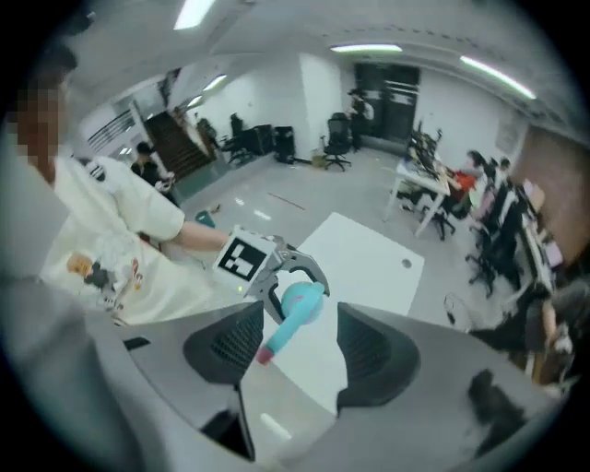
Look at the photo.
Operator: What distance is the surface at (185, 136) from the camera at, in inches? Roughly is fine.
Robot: around 124 inches
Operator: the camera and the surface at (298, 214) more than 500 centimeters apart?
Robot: no
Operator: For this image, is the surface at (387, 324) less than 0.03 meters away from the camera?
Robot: no
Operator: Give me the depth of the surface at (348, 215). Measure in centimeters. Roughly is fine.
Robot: around 193 centimeters
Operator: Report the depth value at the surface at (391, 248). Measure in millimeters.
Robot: around 666 millimeters
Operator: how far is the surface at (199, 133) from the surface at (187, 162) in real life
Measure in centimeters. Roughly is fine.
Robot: around 97 centimeters
